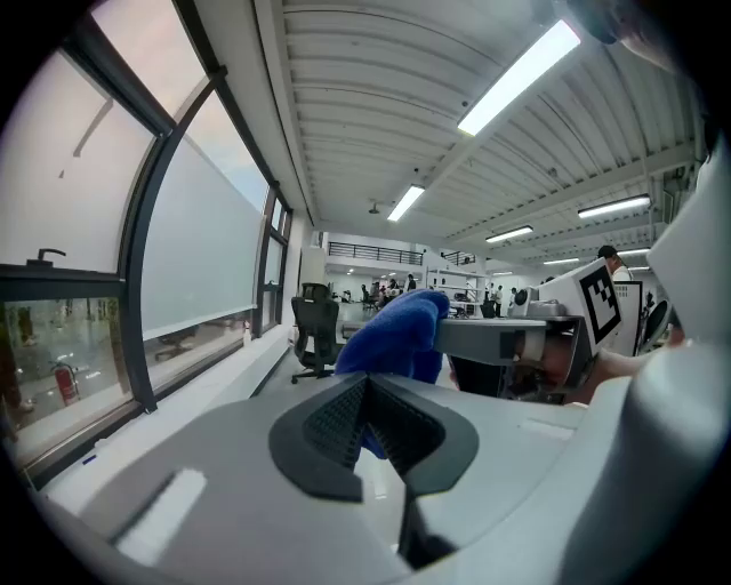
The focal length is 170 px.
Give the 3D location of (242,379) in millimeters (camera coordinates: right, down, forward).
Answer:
(-1013, 768, 1178)

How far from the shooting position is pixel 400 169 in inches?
85.03

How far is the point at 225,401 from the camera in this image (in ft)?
2.925

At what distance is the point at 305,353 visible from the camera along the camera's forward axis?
5.218 feet

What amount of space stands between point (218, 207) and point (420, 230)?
428.1 centimetres

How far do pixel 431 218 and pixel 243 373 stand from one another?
421.3cm

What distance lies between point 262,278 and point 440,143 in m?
2.793

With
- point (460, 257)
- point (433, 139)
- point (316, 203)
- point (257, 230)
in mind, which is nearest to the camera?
point (433, 139)

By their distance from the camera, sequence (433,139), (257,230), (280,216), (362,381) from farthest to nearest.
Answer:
1. (280,216)
2. (257,230)
3. (433,139)
4. (362,381)

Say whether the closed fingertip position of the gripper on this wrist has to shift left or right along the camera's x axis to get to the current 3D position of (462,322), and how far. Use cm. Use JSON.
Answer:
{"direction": "right", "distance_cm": 6.3}

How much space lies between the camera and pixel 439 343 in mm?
120

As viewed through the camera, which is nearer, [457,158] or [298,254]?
[457,158]

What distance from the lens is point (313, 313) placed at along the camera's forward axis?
5.185 ft

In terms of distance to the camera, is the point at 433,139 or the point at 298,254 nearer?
the point at 433,139

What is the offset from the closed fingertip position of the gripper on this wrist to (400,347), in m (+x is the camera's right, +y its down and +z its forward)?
(0.017, -0.013, 0.003)

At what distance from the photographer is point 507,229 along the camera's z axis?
306.1 centimetres

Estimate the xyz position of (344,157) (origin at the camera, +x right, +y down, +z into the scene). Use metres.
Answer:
(-0.252, -1.786, 1.992)

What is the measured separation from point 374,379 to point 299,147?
248.1cm

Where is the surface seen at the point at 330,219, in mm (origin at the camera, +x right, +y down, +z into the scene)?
(-833, -1777, 4216)

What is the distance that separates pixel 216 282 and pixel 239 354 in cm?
75.2

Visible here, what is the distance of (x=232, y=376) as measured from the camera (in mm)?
1072

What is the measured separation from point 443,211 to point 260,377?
4.082m

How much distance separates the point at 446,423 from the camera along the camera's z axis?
52 millimetres

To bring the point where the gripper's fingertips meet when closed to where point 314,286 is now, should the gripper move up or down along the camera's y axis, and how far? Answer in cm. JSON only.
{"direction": "up", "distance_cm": 7.8}

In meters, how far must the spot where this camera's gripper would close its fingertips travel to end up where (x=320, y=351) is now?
1.647

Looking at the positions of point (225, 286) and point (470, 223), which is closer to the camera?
point (225, 286)

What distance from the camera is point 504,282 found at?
4381 mm
